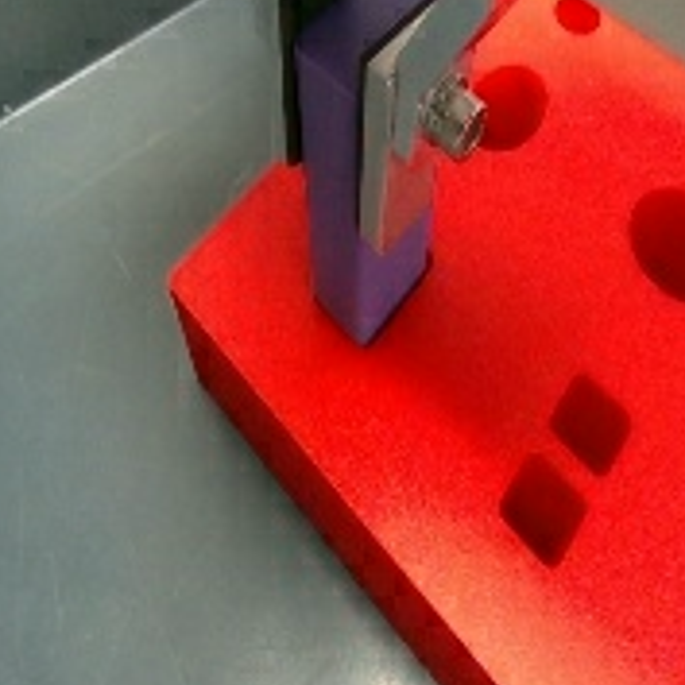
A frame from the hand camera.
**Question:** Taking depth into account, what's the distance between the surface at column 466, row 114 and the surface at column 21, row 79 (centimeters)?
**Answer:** 25.1

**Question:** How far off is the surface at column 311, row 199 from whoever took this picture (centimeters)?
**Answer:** 16.8

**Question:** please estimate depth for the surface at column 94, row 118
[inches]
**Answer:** 11.2

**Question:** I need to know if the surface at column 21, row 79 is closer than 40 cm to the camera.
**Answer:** Yep.

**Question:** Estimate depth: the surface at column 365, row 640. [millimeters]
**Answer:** 203

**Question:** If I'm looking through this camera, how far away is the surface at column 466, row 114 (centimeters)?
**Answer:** 12.1

